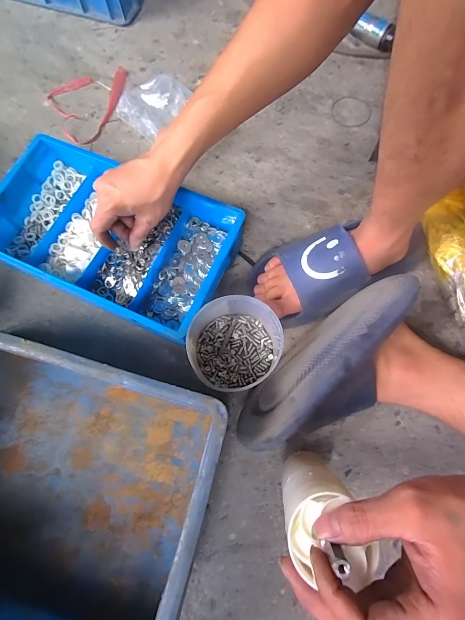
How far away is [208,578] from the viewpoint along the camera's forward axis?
14.65 inches

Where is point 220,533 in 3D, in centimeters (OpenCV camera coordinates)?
(-1.5, 28.0, 38.5)

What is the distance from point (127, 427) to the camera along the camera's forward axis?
41.6 centimetres

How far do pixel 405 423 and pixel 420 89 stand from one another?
388 millimetres

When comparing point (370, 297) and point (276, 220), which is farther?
point (276, 220)

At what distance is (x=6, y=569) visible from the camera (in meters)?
0.365

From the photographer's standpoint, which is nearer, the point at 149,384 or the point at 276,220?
the point at 149,384

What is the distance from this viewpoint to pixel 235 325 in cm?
44.5

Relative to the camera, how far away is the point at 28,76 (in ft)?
2.079

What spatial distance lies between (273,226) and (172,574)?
0.454 m

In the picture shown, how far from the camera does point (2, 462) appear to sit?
16.14 inches

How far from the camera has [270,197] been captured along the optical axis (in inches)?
20.78

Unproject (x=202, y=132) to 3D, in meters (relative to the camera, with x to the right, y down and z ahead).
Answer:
(-0.033, -0.192, 0.334)

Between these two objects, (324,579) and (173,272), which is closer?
(324,579)

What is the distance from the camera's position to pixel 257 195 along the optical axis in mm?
528

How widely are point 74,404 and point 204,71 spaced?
0.670m

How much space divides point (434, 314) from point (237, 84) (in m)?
0.404

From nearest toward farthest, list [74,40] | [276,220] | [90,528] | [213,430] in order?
1. [213,430]
2. [90,528]
3. [276,220]
4. [74,40]

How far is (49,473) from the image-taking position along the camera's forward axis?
404mm

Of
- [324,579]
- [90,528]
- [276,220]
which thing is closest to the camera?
[324,579]

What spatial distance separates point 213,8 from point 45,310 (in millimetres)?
742

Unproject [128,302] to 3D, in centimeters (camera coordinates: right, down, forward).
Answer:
(-14.6, -1.1, 43.3)

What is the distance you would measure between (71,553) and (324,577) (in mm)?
337
